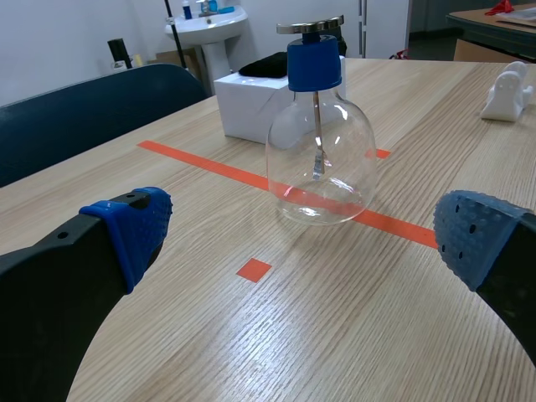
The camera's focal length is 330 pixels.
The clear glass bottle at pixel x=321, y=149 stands 139 millimetres high.
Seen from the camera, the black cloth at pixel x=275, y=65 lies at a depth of 429 millimetres.
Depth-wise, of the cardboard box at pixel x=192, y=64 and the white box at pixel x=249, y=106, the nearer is the white box.
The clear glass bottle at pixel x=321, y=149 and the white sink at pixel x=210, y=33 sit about 2246 millimetres from each other.
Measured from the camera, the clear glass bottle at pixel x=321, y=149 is 235 millimetres away.
